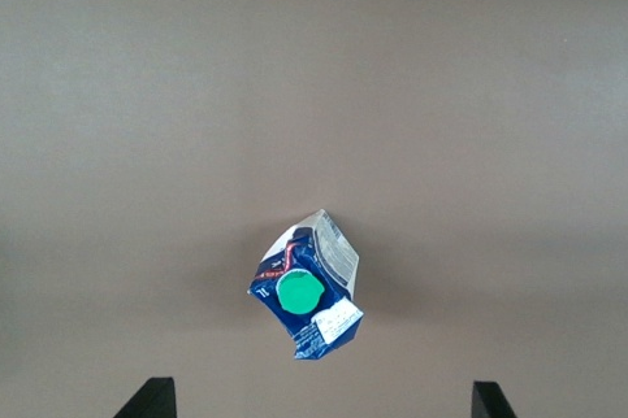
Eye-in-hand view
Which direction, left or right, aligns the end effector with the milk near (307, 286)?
left
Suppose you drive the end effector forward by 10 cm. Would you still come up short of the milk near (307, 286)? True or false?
true
